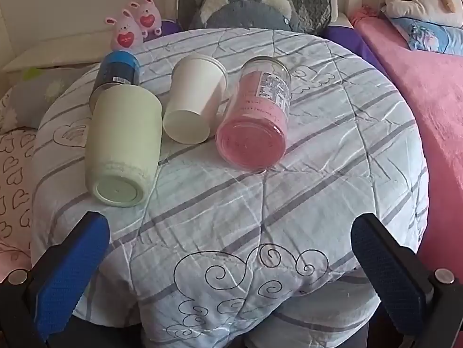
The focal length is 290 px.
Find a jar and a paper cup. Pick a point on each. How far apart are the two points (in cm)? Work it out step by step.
Jar: pixel (255, 117), depth ≈ 26.0 cm
Paper cup: pixel (194, 98), depth ≈ 31.2 cm
Gap in the image plane ≈ 6.6 cm
Depth gap = 31.2 - 26.0 = 5.2 cm
Distance = sqrt(gap in the image plane^2 + depth gap^2) = sqrt(6.6^2 + 5.2^2) = 8.4 cm
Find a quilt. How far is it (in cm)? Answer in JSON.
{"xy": [234, 211], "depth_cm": 25.1}
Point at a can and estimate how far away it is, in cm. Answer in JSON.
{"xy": [118, 68], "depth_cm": 37.2}
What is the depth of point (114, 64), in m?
0.380
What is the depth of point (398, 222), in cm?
24.0
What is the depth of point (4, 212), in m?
0.762
